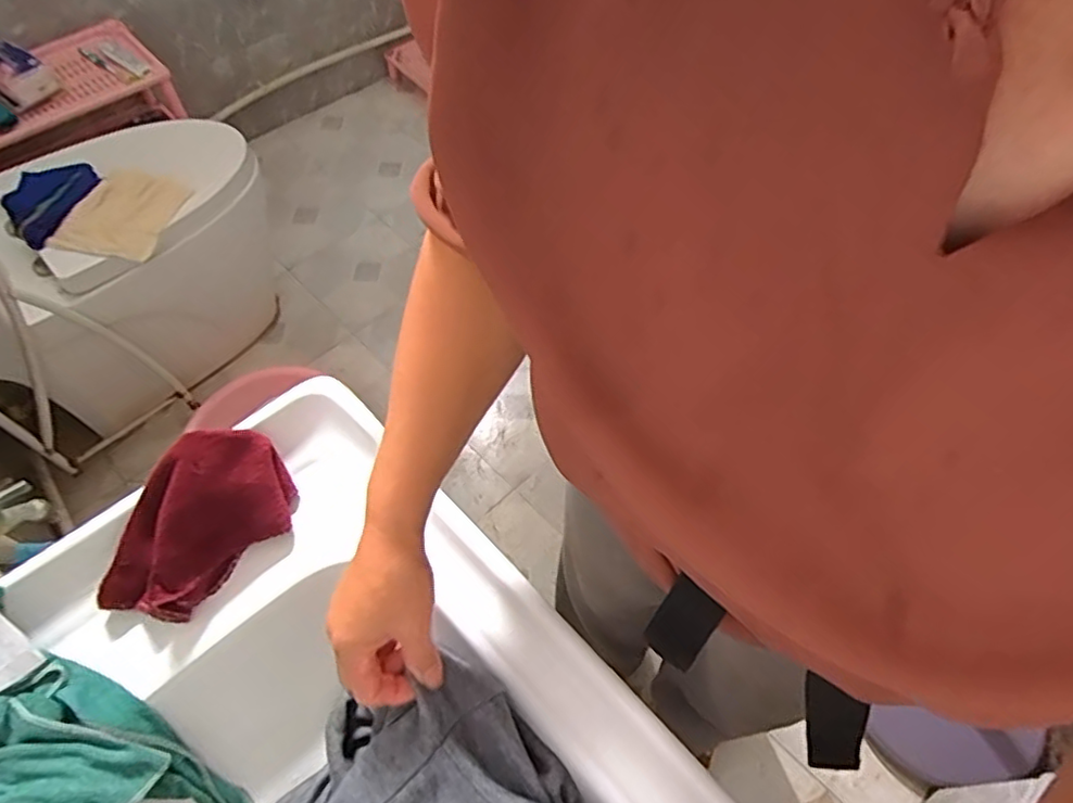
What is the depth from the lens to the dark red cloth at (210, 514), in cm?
52.9
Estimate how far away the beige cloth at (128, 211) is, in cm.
127.0
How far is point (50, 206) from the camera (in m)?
1.232
